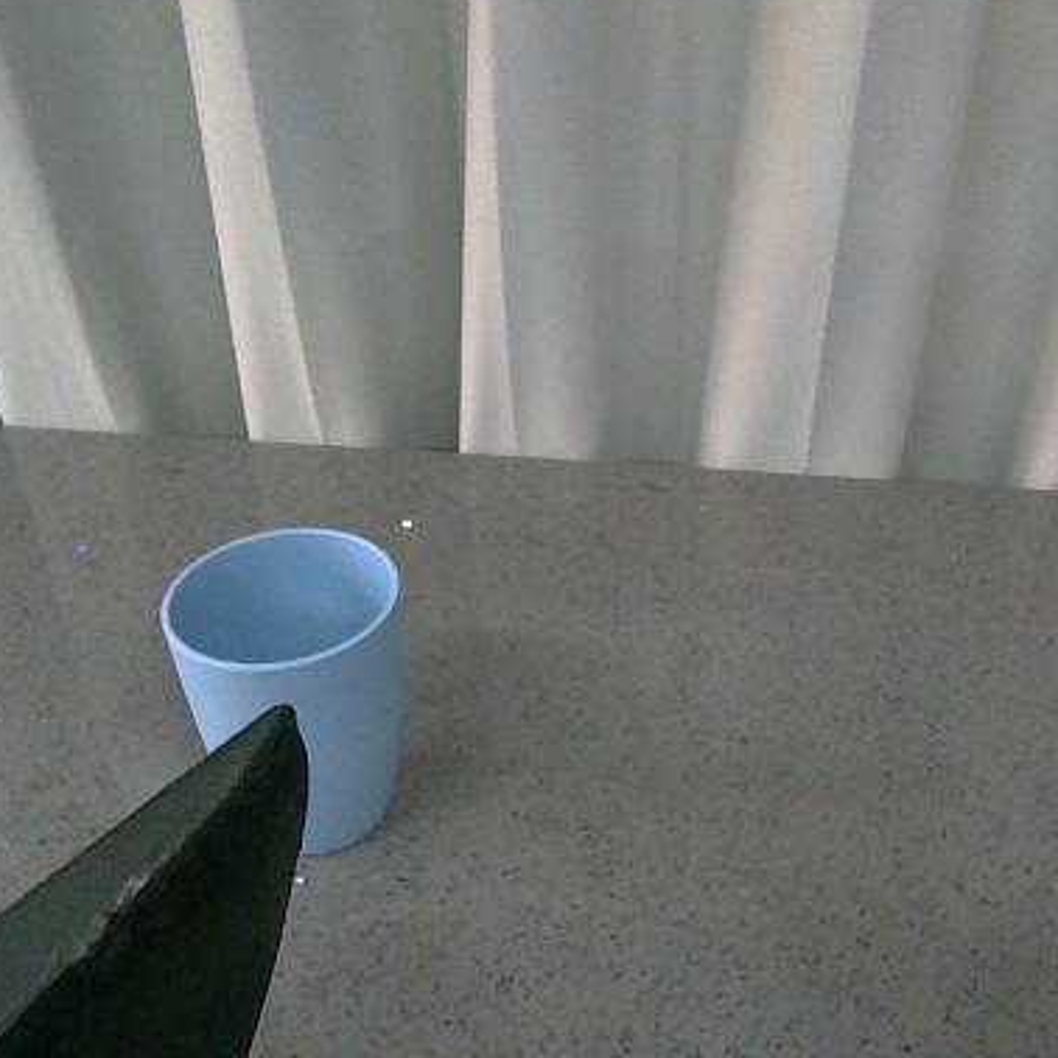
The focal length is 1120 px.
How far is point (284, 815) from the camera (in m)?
0.094
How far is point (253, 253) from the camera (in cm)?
60.2
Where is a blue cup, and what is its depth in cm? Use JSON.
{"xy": [284, 617], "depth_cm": 42.6}
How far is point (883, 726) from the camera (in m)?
0.484
